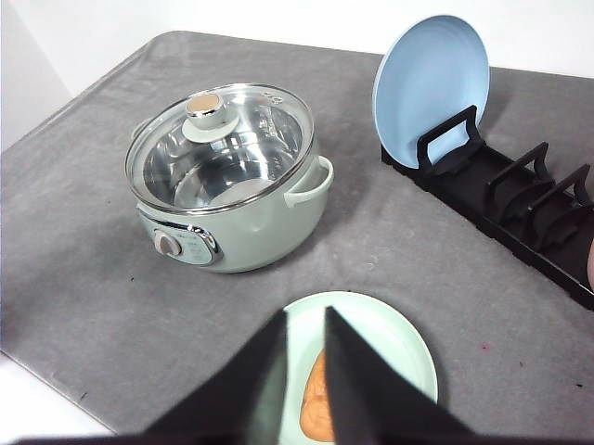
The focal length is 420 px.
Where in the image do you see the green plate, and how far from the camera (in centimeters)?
[390,338], 46.1 centimeters

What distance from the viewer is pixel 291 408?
43.2cm

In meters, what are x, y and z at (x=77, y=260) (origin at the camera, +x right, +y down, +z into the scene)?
(-0.334, 0.058, 0.620)

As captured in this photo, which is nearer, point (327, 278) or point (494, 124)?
point (327, 278)

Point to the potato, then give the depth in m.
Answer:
(318, 409), 0.384 m

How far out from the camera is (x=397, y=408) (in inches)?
2.79

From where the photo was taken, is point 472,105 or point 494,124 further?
point 494,124

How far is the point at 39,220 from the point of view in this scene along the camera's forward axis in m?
0.69

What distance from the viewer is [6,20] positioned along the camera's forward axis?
1.29 metres

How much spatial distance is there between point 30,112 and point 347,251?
4.613 ft

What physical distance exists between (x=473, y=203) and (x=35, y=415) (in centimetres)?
58.7

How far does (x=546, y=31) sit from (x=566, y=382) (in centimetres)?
56.1

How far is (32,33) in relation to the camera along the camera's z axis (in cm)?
138.7

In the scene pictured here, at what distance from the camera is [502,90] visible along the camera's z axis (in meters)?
0.71

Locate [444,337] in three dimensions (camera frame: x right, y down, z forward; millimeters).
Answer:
(152, 128, 462)

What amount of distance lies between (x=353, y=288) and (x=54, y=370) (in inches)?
14.81

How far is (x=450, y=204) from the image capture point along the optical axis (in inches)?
22.57

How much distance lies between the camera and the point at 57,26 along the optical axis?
131.3cm

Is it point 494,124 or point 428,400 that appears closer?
point 428,400
